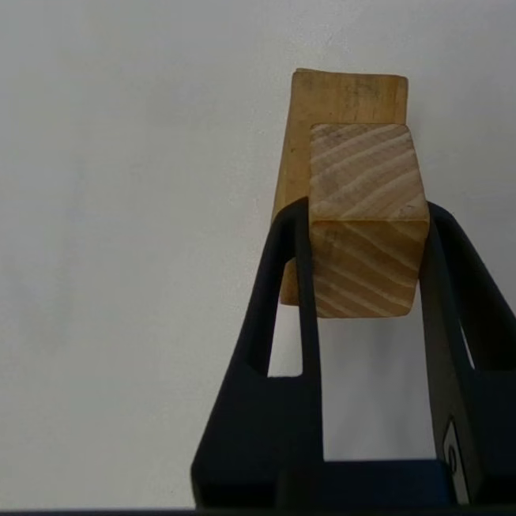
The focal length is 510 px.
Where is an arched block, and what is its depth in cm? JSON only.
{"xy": [369, 215], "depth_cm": 10.5}
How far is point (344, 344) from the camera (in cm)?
17.1
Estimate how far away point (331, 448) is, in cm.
17.4
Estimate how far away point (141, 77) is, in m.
0.170
